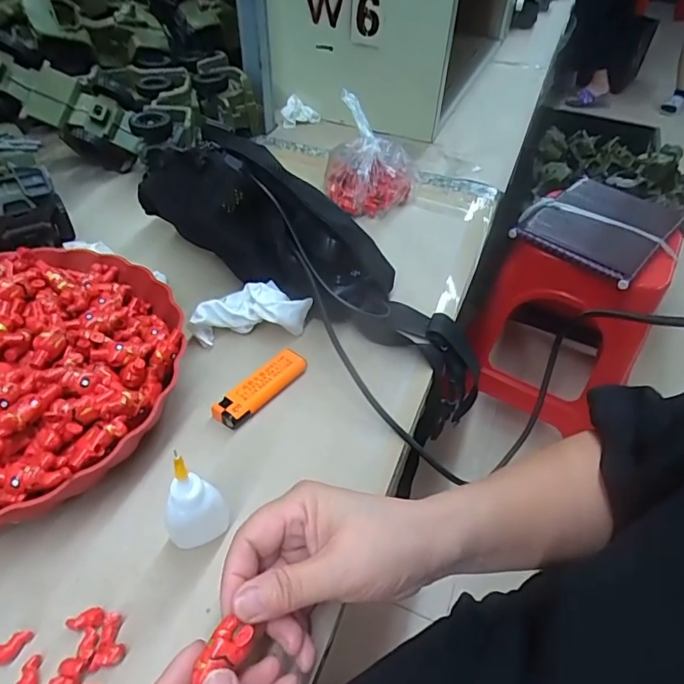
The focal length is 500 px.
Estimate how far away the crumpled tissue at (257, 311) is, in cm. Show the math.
Opposite edges: (189, 320), (312, 304)
Physical size ≈ 10.3 cm
Size in pixels = √((312 - 189)² + (320 - 304)²) = 124 px
Distance from the camera = focal length · physical size / size in pixels = 500 · 10.3 / 124 = 41.5 cm
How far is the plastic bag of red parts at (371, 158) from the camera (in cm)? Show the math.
Opposite edges: (352, 92), (352, 215)
Physical size ≈ 14.3 cm
Size in pixels = 215 - 92 = 123 px
Distance from the camera = focal length · physical size / size in pixels = 500 · 14.3 / 123 = 58.1 cm
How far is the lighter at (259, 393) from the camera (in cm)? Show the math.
Opposite edges: (218, 421), (300, 355)
Physical size ≈ 7.9 cm
Size in pixels = √((300 - 218)² + (421 - 355)²) = 105 px
Distance from the camera = focal length · physical size / size in pixels = 500 · 7.9 / 105 = 37.6 cm
